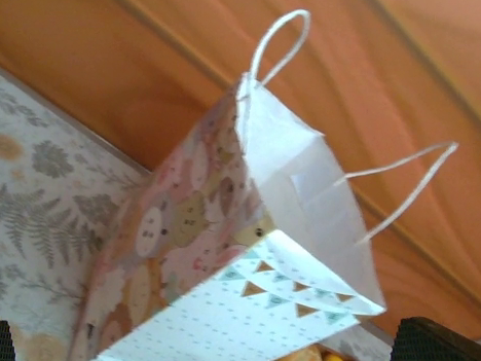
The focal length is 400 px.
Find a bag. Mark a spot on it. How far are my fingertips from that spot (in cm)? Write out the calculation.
Where the fingertips would meet: pixel (203, 337), depth ~ 9.6 cm
Bag: pixel (234, 261), depth ~ 25.5 cm
Ahead = object depth - fingertip depth = 25.5 - 9.6 = 15.9 cm
Right of the fingertips ~ 2.3 cm
Down from the fingertips ~ 0.6 cm
Straight-line distance = sqrt(ahead**2 + right**2 + down**2) = sqrt(15.9**2 + 2.3**2 + 0.6**2) = 16.1 cm
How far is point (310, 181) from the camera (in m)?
0.40
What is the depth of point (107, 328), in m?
0.35
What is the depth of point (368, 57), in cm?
52.7
